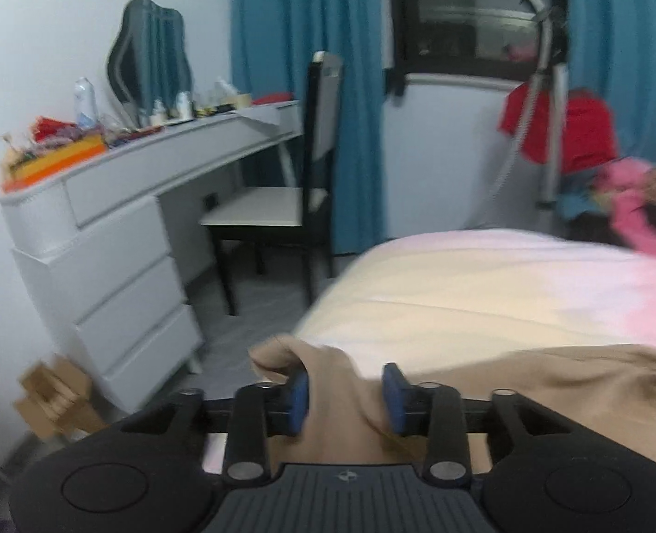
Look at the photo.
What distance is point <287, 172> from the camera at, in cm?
The depth is 150.3 cm.
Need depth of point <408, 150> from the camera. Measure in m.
Close to 1.435 m.
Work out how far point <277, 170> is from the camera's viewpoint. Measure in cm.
158.9 cm or so.
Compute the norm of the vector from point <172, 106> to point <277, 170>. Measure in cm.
Approximately 59.1 cm.
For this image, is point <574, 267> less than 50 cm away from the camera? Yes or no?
yes
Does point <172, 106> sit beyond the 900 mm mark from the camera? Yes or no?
yes
